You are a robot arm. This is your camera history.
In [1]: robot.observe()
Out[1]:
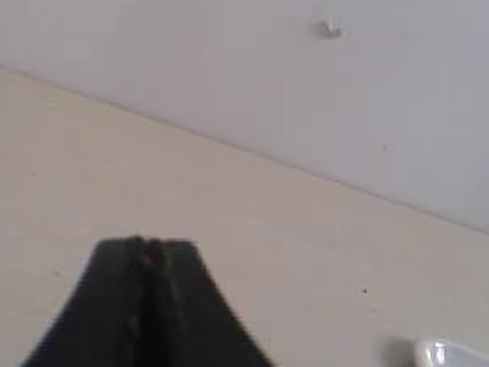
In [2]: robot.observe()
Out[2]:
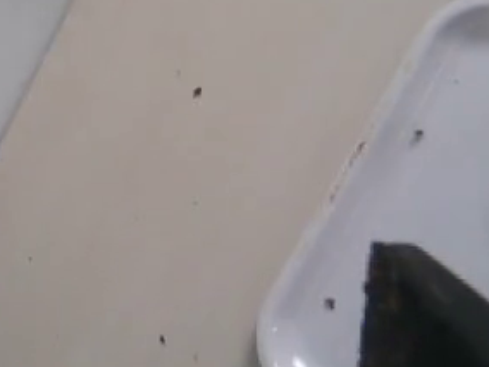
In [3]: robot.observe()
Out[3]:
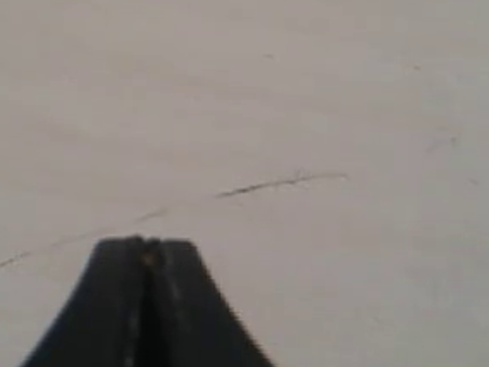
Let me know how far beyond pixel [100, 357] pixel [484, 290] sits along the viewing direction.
Roughly 0.287m
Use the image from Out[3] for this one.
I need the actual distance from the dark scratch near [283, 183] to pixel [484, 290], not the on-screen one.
Roughly 0.094m
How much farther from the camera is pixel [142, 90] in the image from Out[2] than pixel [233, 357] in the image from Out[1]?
0.364m
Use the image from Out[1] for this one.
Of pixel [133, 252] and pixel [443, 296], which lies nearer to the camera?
Pixel [133, 252]
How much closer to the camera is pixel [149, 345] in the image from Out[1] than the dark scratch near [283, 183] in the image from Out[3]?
0.299m
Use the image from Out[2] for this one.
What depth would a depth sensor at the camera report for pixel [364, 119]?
Roughly 0.391m
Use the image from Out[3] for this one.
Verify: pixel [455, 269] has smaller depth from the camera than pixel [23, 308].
No
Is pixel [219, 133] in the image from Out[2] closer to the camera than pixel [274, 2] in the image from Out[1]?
Yes
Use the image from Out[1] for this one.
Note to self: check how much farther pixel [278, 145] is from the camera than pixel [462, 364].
Roughly 0.162m
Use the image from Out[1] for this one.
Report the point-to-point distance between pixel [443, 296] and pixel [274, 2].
Roughly 0.250m
